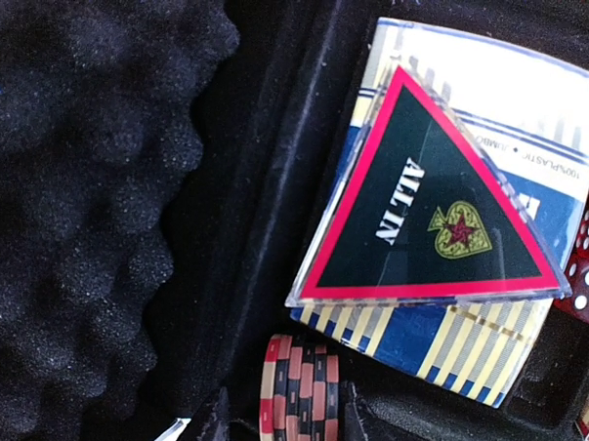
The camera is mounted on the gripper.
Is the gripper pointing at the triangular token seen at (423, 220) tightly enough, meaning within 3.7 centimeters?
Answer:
nope
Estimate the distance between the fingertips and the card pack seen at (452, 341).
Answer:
~5.3 centimeters
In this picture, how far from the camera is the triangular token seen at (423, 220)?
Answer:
~7.2 centimeters
